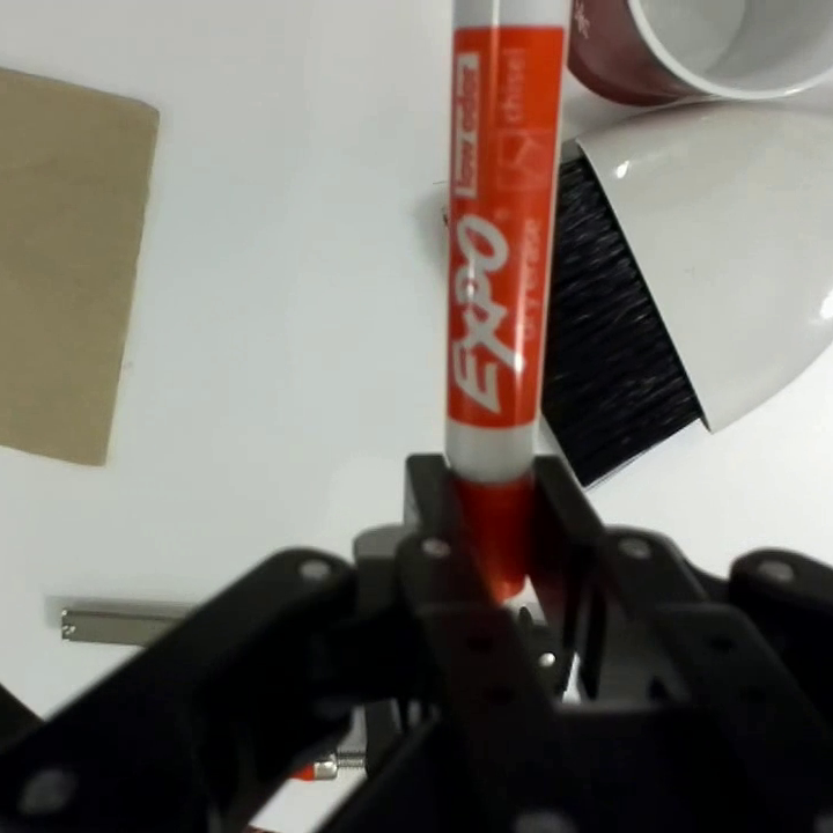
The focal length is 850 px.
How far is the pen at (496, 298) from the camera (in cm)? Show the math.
Actual size ~ 1.7 cm
Edge pixels: (448, 295), (548, 302)
Size in pixels = sqrt((548 - 448)**2 + (302 - 295)**2) = 100 px
Depth = focal length * actual size / size in pixels = 850 * 1.7 / 100 = 14.4 cm
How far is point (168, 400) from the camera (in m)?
0.395
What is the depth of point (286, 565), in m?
0.120
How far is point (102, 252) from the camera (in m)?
0.369
